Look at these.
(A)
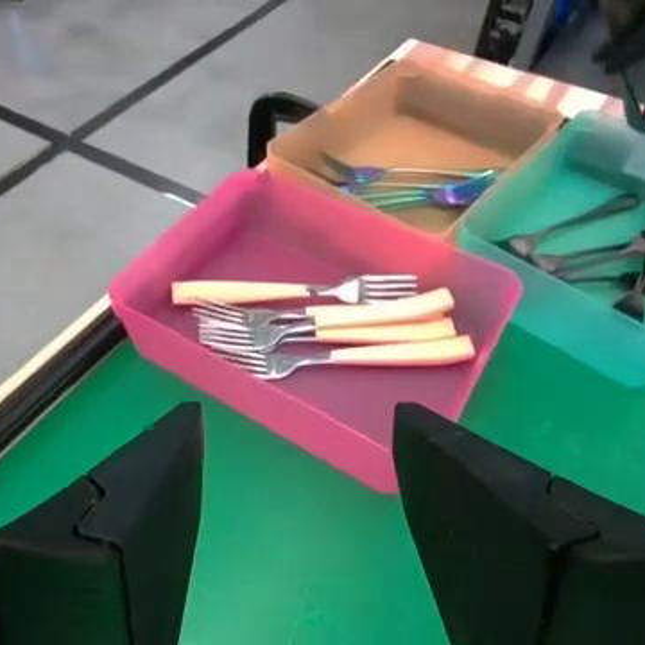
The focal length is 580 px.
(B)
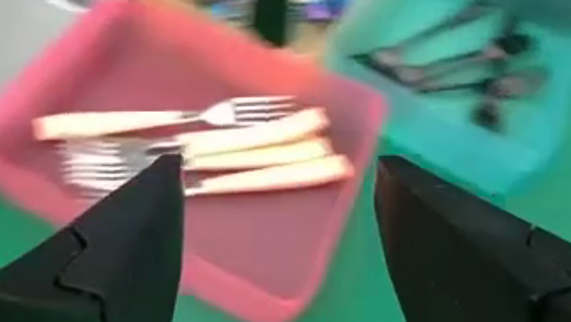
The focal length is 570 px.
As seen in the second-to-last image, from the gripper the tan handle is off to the right.
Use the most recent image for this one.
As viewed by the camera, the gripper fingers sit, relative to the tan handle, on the right.
